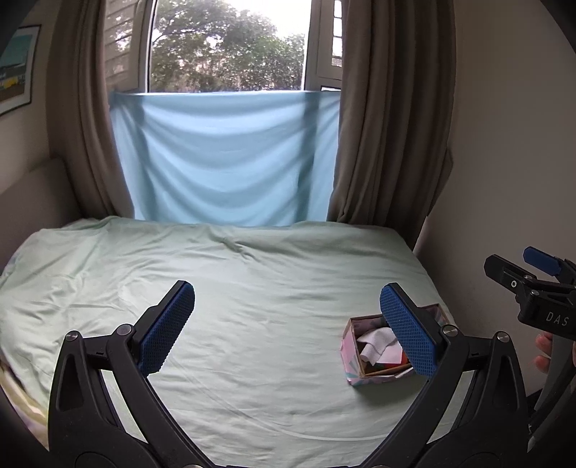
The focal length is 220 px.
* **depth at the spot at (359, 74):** 68 cm
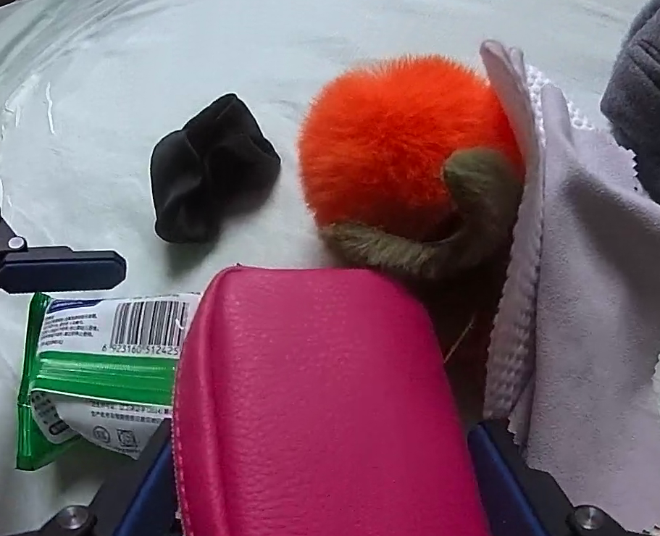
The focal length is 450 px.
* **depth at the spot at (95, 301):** 15 cm
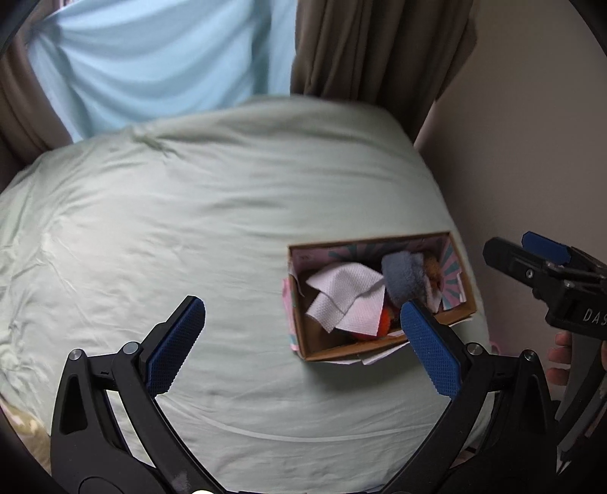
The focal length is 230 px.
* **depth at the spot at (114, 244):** 42 cm
